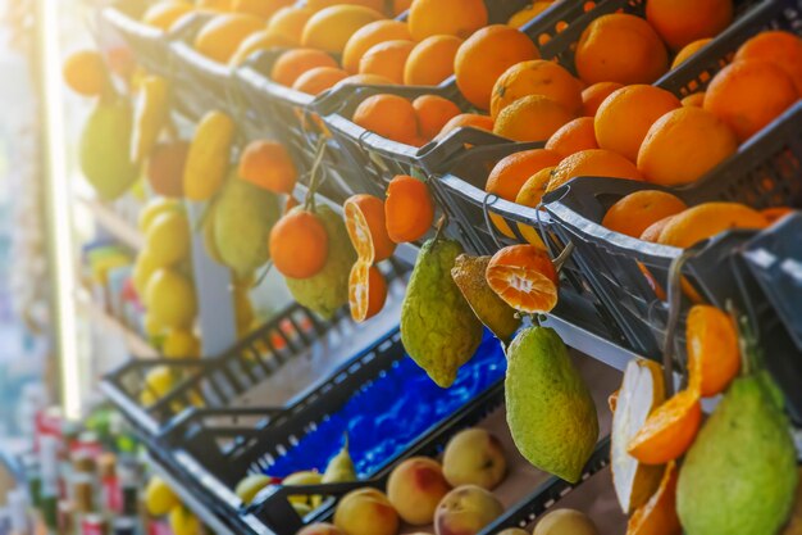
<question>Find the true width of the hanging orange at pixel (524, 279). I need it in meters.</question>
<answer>0.066</answer>
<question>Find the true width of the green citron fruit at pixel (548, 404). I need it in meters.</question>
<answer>0.074</answer>
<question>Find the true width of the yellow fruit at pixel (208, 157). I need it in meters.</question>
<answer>0.056</answer>
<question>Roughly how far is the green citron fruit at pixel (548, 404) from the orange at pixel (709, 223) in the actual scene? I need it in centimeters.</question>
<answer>26.5</answer>
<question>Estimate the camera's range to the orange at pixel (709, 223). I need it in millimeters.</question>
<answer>1405</answer>
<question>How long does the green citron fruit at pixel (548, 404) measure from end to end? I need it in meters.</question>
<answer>0.138</answer>
